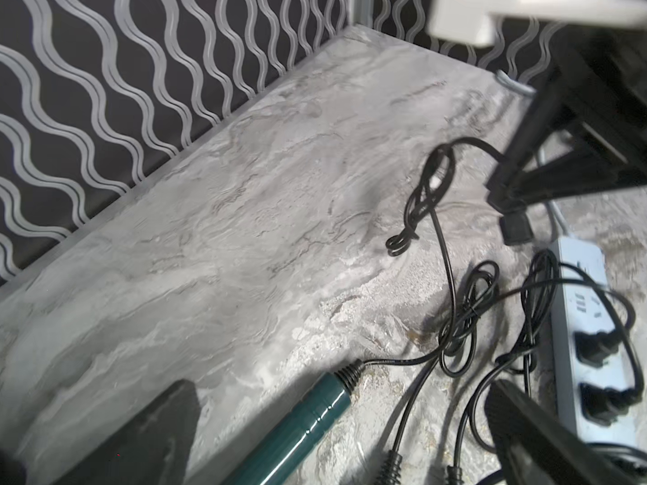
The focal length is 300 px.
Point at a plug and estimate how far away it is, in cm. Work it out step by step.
Position in the image: (596, 346)
Edges: (597, 332), (598, 367)
Span in pixels = sqrt((598 - 597)**2 + (367 - 332)**2) = 35 px
Physical span ~ 2.9 cm
Depth = focal length * physical span / span in pixels = 300 * 2.9 / 35 = 24.9 cm
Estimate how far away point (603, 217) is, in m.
0.382
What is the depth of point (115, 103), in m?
0.358
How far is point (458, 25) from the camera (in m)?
0.139
